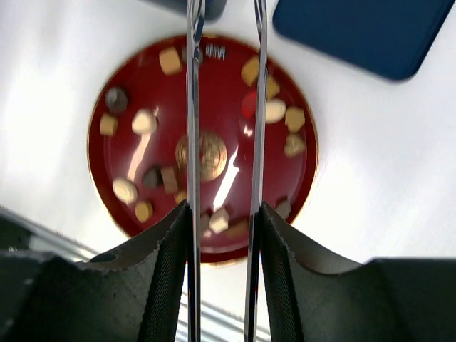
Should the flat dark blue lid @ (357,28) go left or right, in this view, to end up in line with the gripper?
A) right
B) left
B) left
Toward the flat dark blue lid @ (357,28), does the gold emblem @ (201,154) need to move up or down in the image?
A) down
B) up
B) up
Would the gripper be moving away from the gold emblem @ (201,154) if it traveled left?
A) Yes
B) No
B) No
